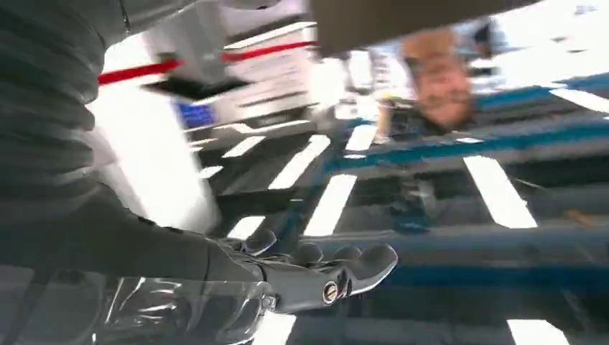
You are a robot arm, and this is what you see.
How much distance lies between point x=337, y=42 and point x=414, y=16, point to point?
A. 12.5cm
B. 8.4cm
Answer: B
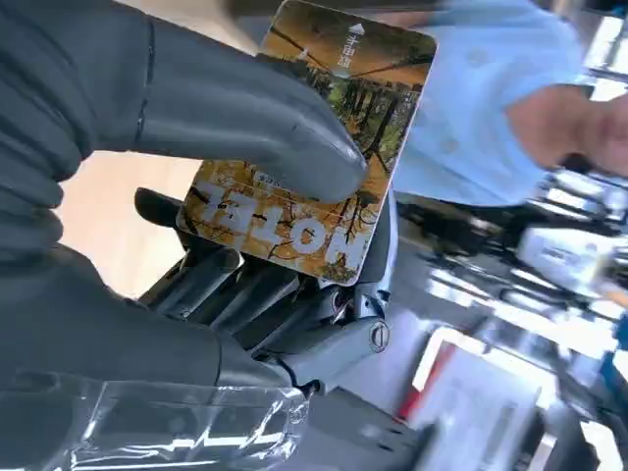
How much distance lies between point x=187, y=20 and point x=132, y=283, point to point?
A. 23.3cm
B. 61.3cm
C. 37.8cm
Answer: A
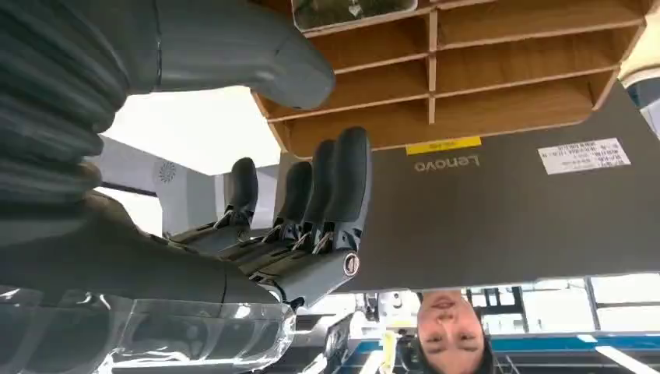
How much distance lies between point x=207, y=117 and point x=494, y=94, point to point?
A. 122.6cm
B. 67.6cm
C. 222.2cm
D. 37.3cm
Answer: D
